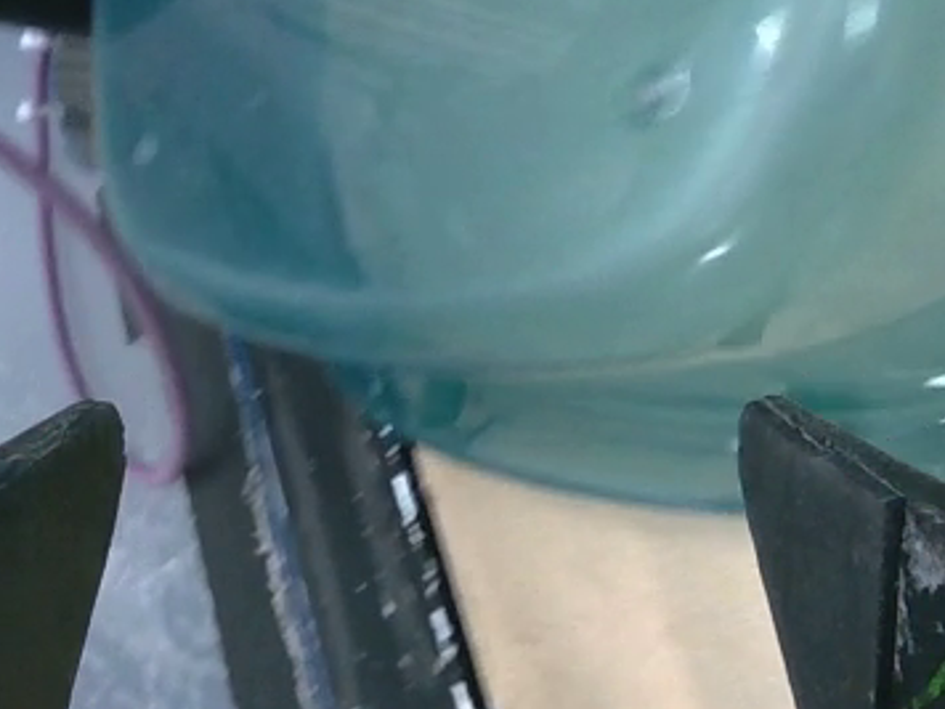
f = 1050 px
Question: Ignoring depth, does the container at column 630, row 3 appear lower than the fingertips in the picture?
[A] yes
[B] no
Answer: B

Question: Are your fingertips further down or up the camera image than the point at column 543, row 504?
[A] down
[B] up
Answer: B

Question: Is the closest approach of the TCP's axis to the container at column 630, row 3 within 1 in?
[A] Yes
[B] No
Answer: B

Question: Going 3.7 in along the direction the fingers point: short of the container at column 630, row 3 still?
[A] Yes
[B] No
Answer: A

